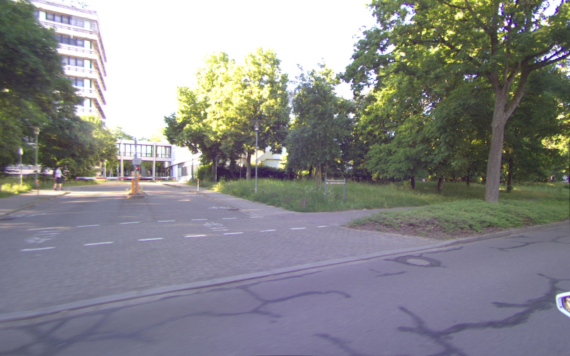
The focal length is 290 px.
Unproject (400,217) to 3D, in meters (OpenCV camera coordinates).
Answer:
(3.37, 1.08, 8.74)

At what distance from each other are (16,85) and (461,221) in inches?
713

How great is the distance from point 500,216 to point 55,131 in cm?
3615

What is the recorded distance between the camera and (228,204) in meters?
12.9

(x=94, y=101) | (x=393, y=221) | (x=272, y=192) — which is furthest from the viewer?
(x=94, y=101)

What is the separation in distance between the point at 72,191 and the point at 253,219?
15.7 m

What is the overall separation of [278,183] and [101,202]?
894 centimetres

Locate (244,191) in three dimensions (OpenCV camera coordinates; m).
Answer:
(-2.52, 0.64, 17.27)

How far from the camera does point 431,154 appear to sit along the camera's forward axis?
707 inches

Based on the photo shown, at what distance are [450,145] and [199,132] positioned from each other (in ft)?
68.3

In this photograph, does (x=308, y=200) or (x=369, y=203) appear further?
(x=369, y=203)

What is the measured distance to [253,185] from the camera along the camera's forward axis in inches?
677

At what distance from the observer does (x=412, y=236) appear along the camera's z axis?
24.8ft

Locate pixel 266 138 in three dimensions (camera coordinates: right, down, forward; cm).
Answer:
(-170, -330, 2417)

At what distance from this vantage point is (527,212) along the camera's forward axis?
1029 cm

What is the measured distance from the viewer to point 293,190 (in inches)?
555

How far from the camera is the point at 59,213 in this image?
9557 mm

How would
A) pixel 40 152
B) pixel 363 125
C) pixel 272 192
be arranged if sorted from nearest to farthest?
pixel 272 192, pixel 363 125, pixel 40 152

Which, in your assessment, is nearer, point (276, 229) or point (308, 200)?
point (276, 229)

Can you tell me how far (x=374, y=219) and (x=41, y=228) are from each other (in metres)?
8.96

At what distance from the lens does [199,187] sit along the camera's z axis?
2342 cm

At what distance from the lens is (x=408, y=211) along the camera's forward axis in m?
8.99

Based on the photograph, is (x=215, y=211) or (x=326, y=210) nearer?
(x=215, y=211)
